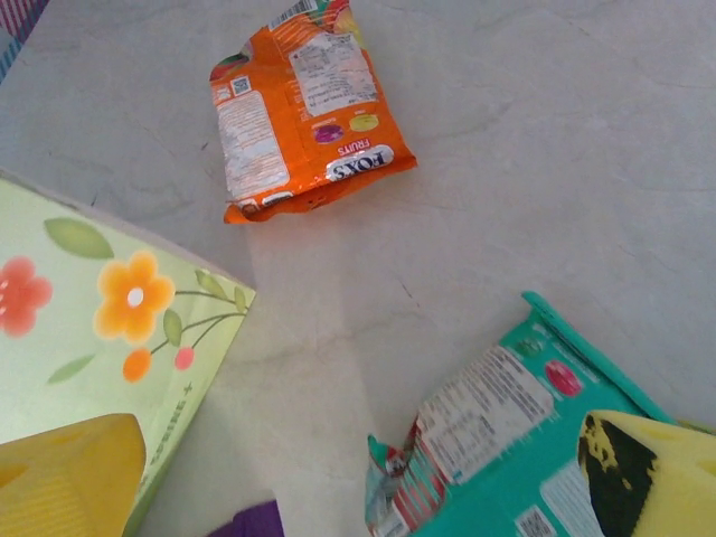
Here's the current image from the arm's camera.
required lateral move for the orange packet at 302,106 ... left
Up/down to aim the jaws at the teal packet at 492,448 (camera frame) ... down
fingertips to the teal packet at 492,448 along approach axis ... 3 inches
the orange packet at 302,106 distance from viewpoint ... 11 inches
